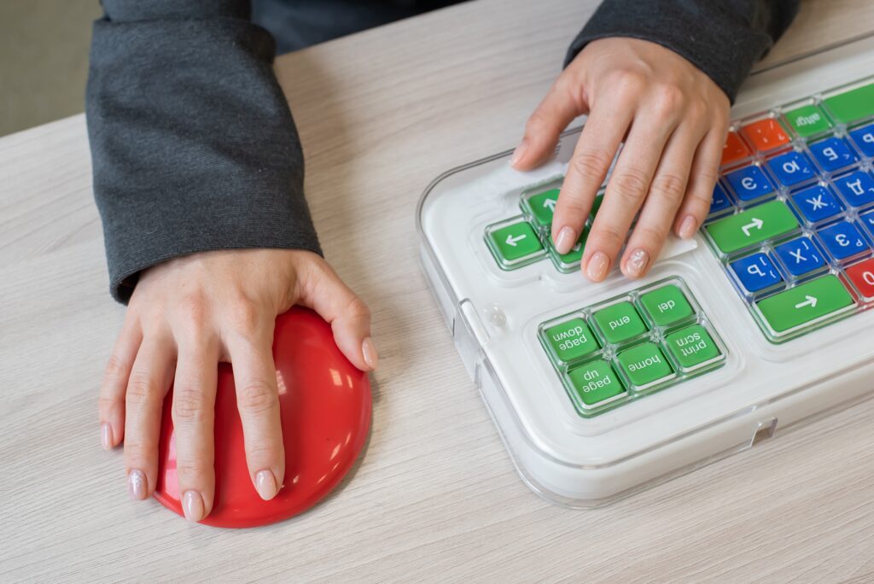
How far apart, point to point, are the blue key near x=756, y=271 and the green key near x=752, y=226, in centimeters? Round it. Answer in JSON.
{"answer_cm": 3}

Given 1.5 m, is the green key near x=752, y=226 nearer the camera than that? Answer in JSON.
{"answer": true}

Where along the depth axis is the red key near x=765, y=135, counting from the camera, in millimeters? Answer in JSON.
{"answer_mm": 628}

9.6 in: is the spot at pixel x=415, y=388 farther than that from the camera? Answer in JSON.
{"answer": true}

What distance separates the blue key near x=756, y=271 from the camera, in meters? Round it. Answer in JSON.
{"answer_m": 0.58}

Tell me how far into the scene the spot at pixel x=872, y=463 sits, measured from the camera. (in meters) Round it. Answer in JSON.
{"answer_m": 0.57}

